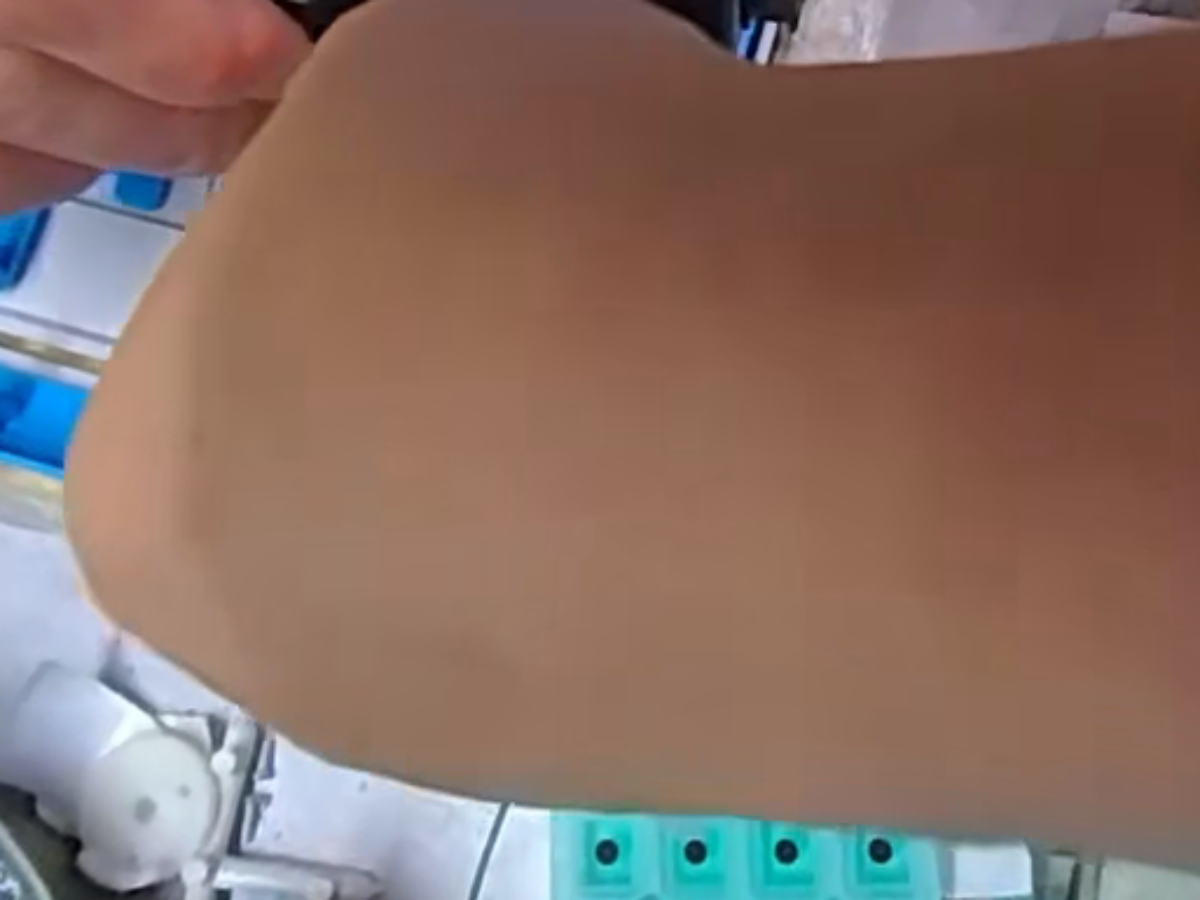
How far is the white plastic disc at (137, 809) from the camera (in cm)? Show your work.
Edge pixels: (150, 726), (150, 889)
True size ≈ 2.7 cm
Size in pixels = 889 - 726 = 163 px
Focal length ≈ 1360 px
Distance from the camera = focal length · true size / size in pixels = 1360 · 2.7 / 163 = 22.5 cm
